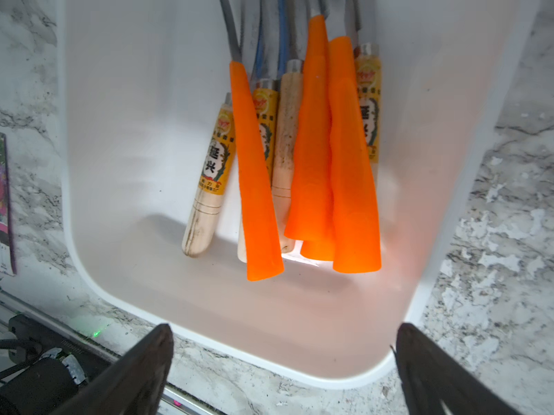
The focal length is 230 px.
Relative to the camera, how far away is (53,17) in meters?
0.221

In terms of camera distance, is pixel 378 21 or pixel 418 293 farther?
pixel 378 21

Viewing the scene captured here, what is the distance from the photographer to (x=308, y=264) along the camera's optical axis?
21.0 centimetres

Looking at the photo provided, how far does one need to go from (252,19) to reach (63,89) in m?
0.136

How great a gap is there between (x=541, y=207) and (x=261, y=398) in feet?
0.968

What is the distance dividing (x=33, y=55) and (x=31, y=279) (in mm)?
250

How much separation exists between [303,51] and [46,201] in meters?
0.317

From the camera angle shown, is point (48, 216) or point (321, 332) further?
point (48, 216)

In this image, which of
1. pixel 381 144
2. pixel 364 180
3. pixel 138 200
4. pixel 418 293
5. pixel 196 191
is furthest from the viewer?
pixel 138 200

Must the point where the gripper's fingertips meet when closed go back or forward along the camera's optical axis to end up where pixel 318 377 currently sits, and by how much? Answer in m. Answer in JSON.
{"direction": "forward", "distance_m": 0.051}

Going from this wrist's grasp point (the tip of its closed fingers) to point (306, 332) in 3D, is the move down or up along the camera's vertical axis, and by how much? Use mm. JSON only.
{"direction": "down", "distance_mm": 40}

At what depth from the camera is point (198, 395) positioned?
273 mm

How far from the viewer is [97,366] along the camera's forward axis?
29.1cm

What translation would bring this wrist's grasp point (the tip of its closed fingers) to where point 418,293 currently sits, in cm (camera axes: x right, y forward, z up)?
(7.4, 2.8, 0.7)

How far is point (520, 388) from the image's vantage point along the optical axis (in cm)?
18.9

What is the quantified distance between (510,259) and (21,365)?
52.4 cm

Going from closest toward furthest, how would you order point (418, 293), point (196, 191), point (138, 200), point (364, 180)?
point (418, 293) < point (364, 180) < point (196, 191) < point (138, 200)

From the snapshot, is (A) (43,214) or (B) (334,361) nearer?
(B) (334,361)

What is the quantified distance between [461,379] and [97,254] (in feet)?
0.744

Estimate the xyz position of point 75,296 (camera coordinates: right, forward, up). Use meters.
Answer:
(-0.250, 0.290, -0.103)

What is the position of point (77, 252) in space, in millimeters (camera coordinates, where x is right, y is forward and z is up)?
(-148, 173, -31)

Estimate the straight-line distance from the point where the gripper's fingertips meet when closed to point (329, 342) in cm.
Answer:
9.8

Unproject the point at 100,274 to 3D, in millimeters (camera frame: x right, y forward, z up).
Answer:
(-135, 179, -47)

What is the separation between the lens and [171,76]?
0.667ft

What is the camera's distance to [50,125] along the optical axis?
0.246 meters

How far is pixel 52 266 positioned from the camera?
11.38 inches

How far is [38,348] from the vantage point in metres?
0.298
